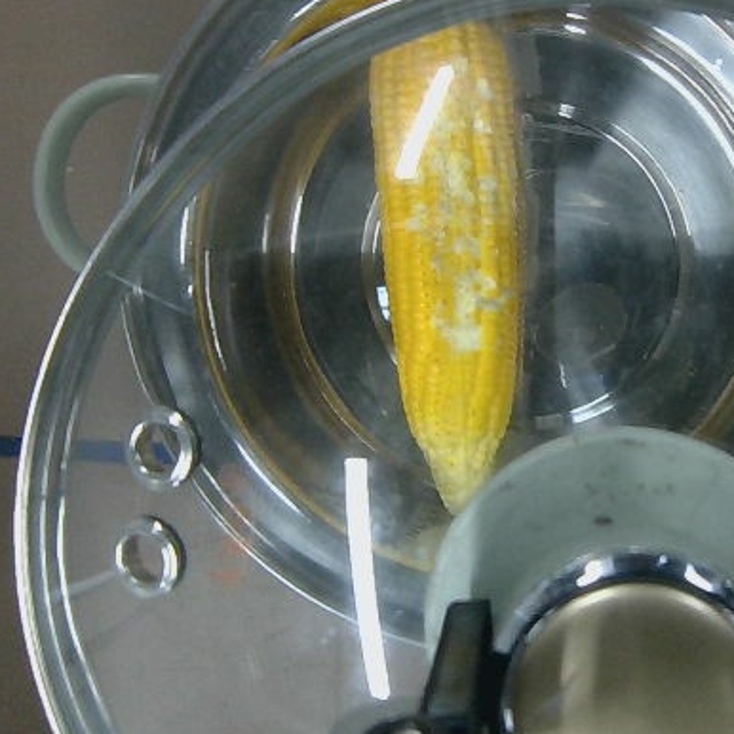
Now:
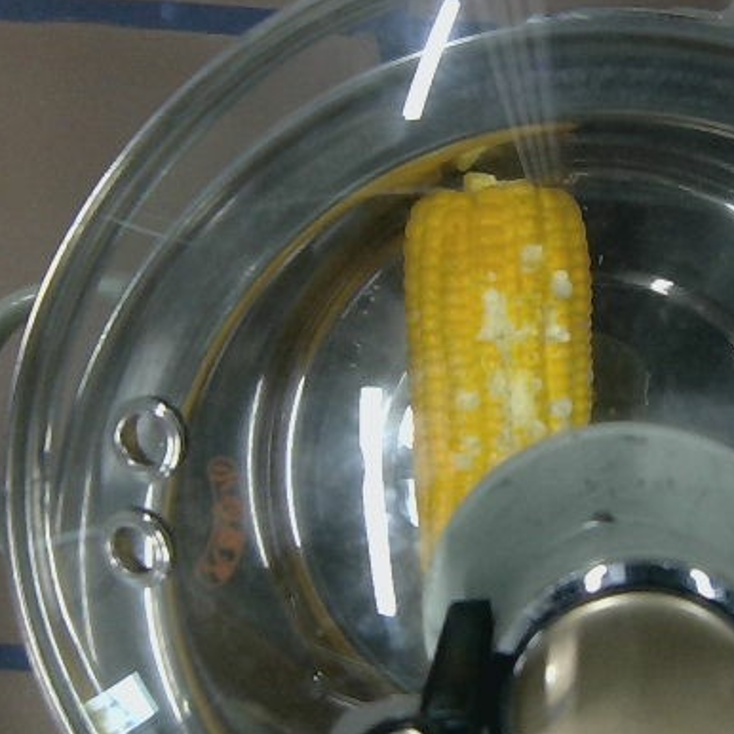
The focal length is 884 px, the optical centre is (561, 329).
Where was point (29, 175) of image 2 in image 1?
[90, 59]
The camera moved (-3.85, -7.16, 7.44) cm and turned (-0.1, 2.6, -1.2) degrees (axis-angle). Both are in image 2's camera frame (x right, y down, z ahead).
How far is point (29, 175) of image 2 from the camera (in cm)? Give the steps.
Match in image 1: (90, 59)
Lens distortion: small
Corrected for the turn = (90, 59) rotated by (0.1, -2.6, 1.2) degrees = (43, 40)
Disparity in y = 40 - 175 = -135 px
Pixels from centre = 40 - 329 = -289 px
Depth = (focal length · move down - pixels from centre · move ahead) / disparity = (884 · (-7.16) - (-289) · 7.44) / (-135) = (-6329.44 - (-2150.16)) / (-135) = -4179.28 / (-135) = 31.0 cm
